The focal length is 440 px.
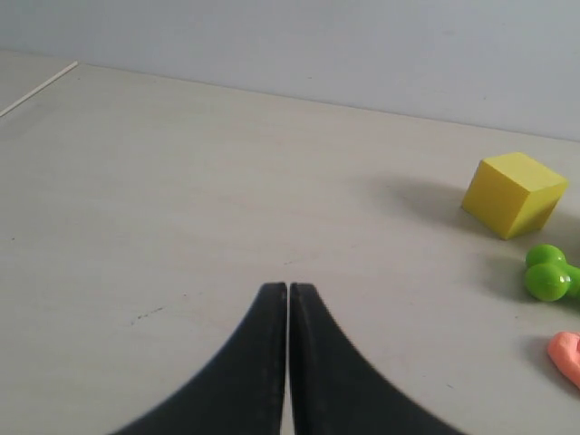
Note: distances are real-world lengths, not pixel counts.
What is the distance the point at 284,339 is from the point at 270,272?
27.8cm

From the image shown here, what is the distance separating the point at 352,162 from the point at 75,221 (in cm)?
30.1

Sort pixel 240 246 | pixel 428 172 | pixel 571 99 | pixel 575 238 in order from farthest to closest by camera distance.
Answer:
pixel 571 99
pixel 428 172
pixel 575 238
pixel 240 246

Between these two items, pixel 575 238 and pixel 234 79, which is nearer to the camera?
pixel 575 238

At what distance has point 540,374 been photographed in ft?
1.048

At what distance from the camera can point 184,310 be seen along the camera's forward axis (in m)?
0.327

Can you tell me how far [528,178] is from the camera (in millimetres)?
425

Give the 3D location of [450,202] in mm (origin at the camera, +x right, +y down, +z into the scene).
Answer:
(176, 6, 484)

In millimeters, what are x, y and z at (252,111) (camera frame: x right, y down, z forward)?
(-49, -117, 609)

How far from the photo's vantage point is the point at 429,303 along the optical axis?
361 millimetres

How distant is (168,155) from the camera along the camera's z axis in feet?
1.618

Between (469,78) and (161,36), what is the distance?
1.421ft

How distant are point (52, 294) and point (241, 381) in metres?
0.303

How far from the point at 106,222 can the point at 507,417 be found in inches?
13.36

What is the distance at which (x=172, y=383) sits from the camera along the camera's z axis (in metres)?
0.281

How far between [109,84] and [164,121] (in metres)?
0.130

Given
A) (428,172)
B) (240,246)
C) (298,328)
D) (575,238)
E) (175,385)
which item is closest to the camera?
(298,328)

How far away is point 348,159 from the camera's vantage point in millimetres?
536

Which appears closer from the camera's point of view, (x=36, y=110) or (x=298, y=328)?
(x=298, y=328)

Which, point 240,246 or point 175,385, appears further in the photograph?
point 240,246

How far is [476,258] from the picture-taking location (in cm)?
41.3

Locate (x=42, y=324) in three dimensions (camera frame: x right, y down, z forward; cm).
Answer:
(-16.6, 8.6, 30.4)

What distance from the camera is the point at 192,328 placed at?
0.315 metres
